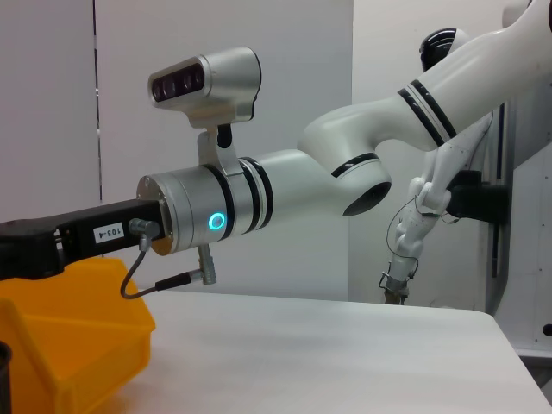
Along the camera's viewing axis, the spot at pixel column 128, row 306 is 48.2 centimeters out.
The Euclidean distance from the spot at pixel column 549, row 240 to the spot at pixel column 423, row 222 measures 40.8 centimeters.
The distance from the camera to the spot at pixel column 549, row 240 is 175.6 centimeters.
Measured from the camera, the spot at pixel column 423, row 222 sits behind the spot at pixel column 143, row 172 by 95.3 centimeters.
